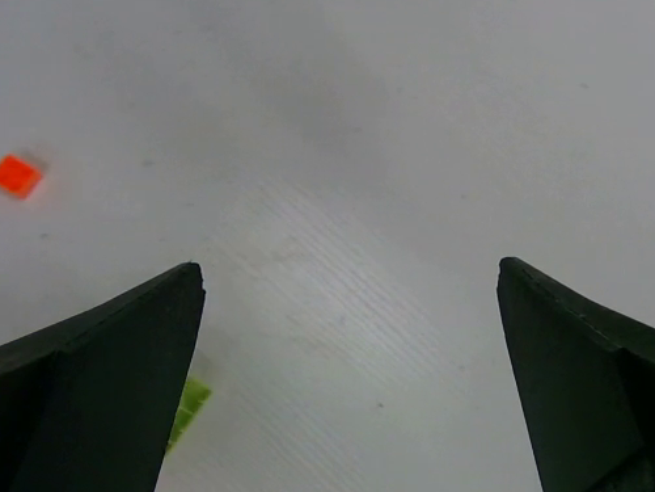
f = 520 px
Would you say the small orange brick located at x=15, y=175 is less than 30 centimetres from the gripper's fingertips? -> yep
